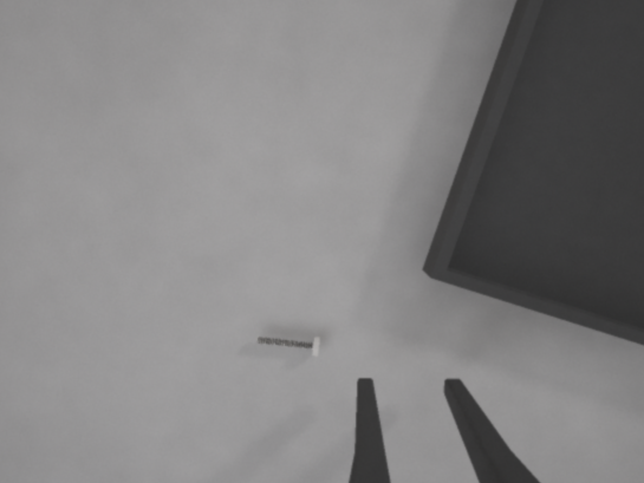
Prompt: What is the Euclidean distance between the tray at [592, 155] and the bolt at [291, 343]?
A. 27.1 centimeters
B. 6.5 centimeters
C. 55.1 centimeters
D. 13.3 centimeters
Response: D

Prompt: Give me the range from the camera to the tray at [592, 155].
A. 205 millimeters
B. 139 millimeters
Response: B

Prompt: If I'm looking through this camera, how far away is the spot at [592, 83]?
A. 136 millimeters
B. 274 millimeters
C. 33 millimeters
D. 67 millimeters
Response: A

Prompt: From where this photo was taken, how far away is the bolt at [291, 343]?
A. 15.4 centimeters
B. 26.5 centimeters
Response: A

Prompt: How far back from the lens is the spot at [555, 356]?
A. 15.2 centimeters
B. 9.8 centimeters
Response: A

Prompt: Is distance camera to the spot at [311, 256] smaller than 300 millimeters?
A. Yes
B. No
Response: A

